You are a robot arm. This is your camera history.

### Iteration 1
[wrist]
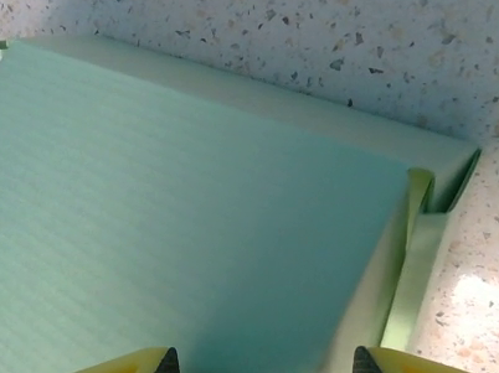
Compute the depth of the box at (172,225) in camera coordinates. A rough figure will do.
0.12 m
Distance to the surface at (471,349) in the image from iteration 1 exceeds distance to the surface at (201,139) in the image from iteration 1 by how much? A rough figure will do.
0.02 m

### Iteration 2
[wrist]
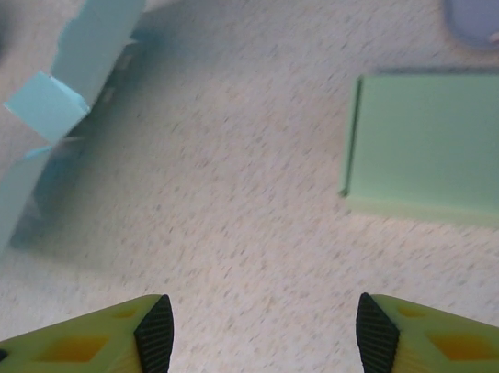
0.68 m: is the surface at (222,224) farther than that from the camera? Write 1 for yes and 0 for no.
0

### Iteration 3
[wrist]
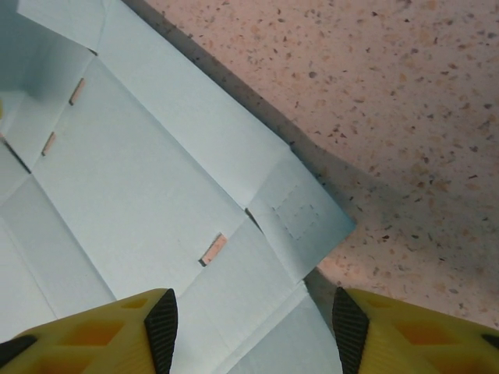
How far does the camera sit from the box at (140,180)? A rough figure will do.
0.18 m

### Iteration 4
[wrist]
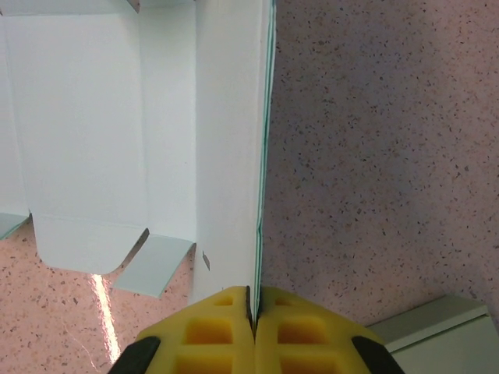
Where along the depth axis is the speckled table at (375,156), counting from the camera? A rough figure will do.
0.27 m
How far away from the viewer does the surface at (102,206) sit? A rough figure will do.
0.21 m
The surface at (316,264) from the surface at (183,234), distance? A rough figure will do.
0.12 m

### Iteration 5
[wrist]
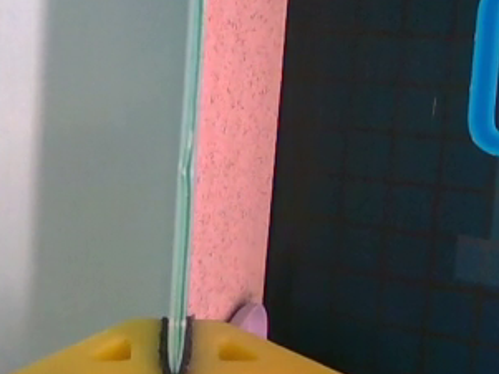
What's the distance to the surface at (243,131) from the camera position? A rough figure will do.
0.45 m
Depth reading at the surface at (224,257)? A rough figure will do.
0.45 m

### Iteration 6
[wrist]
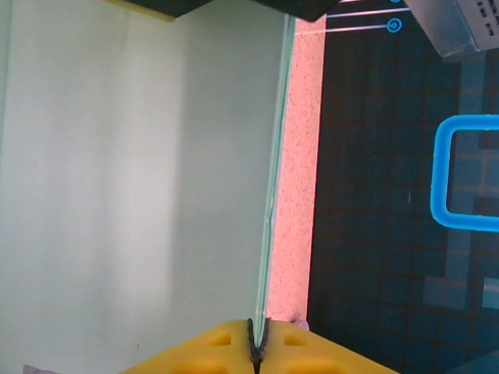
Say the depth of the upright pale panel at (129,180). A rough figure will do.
0.17 m
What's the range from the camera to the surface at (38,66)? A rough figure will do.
0.19 m
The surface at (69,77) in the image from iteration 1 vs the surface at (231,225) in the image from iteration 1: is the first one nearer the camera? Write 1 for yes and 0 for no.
0
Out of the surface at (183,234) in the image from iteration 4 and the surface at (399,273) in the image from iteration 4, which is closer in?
the surface at (183,234) in the image from iteration 4
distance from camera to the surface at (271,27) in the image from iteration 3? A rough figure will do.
0.14 m
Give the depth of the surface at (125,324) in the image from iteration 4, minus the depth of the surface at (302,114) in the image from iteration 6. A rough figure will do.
-0.22 m
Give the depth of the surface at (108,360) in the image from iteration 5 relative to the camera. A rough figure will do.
0.08 m
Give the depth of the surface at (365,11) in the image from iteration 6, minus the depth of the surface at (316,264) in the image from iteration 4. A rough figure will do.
0.25 m
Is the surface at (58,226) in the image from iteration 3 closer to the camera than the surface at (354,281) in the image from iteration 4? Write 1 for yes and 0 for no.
1
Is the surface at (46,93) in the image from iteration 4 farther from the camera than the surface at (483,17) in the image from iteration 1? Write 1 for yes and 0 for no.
1
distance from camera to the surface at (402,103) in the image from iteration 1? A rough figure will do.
0.13 m
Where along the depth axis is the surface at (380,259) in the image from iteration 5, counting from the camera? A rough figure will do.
0.53 m
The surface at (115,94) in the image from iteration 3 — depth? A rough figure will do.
0.19 m
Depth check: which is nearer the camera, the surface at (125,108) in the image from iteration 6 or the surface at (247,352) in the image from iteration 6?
the surface at (247,352) in the image from iteration 6
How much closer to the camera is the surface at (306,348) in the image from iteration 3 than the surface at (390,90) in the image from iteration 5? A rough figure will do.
0.38 m
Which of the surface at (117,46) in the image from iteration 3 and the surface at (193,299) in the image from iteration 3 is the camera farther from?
the surface at (117,46) in the image from iteration 3
